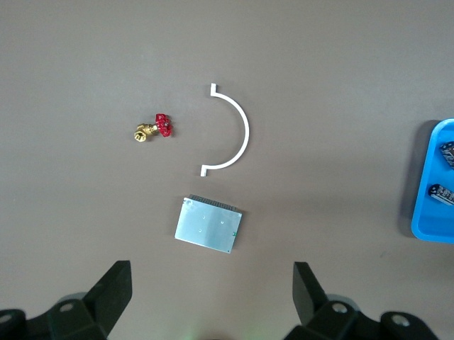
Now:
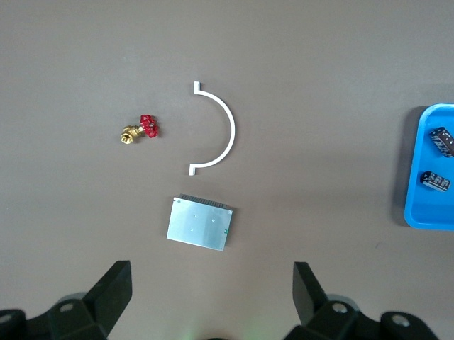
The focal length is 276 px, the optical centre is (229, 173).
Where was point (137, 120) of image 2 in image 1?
[151, 119]
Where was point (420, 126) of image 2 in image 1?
[431, 139]
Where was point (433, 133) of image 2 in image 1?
[444, 147]
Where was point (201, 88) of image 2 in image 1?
[217, 90]
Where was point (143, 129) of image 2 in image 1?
[158, 128]
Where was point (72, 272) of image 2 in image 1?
[76, 267]
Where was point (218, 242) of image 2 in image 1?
[226, 244]
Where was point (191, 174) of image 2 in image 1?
[202, 175]
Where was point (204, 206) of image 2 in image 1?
[214, 208]
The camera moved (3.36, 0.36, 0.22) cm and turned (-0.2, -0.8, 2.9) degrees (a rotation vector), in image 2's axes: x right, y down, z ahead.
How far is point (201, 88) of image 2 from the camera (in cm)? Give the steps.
Match in image 1: (217, 90)
Lens distortion: small
With the camera's turn undone = (217, 90) rotated by (0.2, 0.8, -2.9) degrees = (217, 90)
Parallax in x = 217 - 201 = 16 px
Pixels from centre = 217 - 229 = -12 px
Depth = (focal length * move right - pixels from centre * move ahead) / parallax = (276 * 3.36 - (-12) * 0.22) / 16 = (927.36 - (-2.64)) / 16 = 930 / 16 = 58.1 cm
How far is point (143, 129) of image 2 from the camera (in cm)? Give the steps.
Match in image 1: (158, 128)
Lens distortion: small
With the camera's turn undone = (158, 128) rotated by (0.2, 0.8, -2.9) degrees = (160, 131)
Parallax in x = 160 - 143 = 17 px
Pixels from centre = 160 - 229 = -69 px
Depth = (focal length * move right - pixels from centre * move ahead) / parallax = (276 * 3.36 - (-69) * 0.22) / 17 = (927.36 - (-15.18)) / 17 = 942.54 / 17 = 55.4 cm
